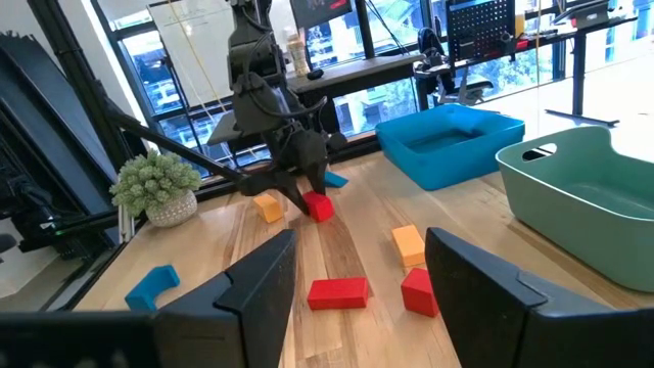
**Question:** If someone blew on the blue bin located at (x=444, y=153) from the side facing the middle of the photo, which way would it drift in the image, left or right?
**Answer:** right

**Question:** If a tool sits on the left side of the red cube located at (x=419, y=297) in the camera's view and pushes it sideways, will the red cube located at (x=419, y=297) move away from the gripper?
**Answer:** yes

